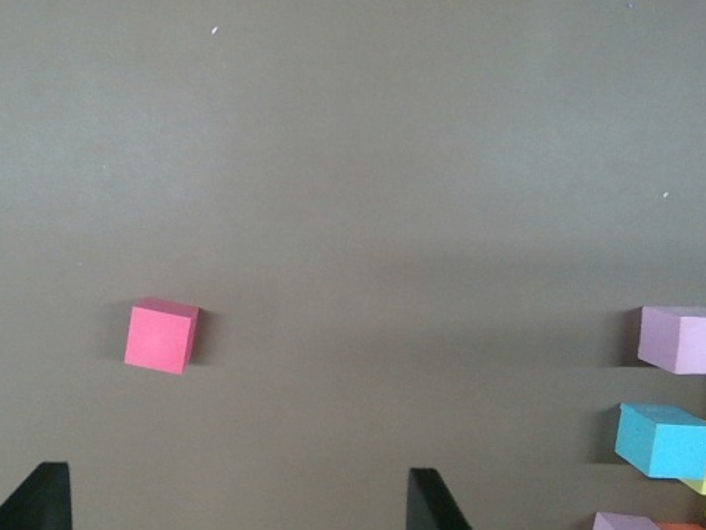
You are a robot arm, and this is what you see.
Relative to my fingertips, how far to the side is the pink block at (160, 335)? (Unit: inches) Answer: 4.1in left
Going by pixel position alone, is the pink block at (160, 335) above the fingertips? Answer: yes
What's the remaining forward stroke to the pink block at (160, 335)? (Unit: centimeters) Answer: 40.6cm
